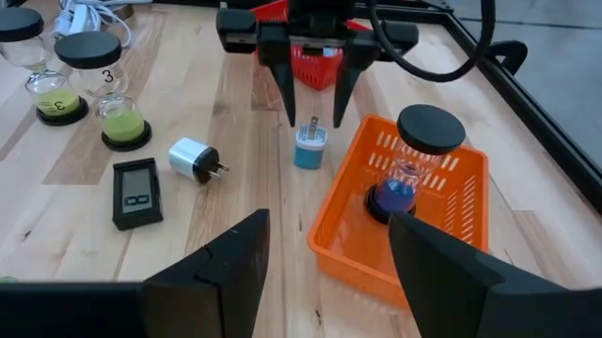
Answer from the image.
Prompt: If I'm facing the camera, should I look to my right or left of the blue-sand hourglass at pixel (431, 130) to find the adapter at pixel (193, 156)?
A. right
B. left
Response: A

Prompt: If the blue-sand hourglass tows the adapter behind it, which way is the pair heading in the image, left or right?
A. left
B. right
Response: B

